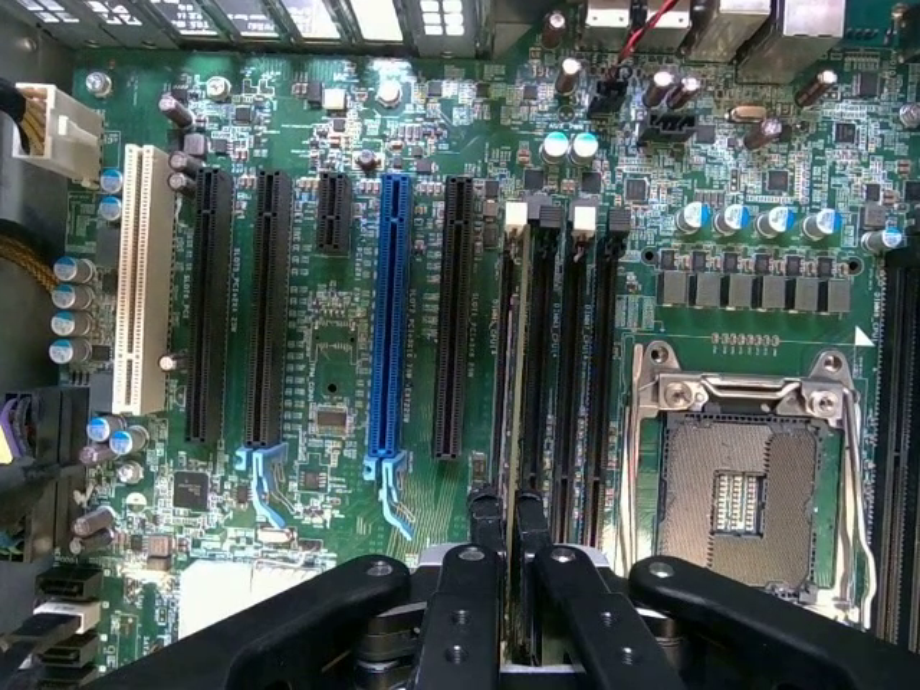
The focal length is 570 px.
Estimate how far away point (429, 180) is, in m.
0.188
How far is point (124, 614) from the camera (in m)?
0.193
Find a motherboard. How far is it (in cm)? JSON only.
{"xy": [331, 358], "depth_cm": 19.0}
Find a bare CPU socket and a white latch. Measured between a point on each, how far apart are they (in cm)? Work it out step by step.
Bare CPU socket: pixel (749, 480), depth ≈ 18.2 cm
White latch: pixel (513, 214), depth ≈ 16.9 cm
Difference across the image ≈ 11.4 cm
Depth difference = 18.2 - 16.9 = 1.3 cm
Distance = √(difference across the image² + depth difference²) = √(11.4² + 1.3²) = 11.5 cm
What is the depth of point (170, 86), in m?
0.191
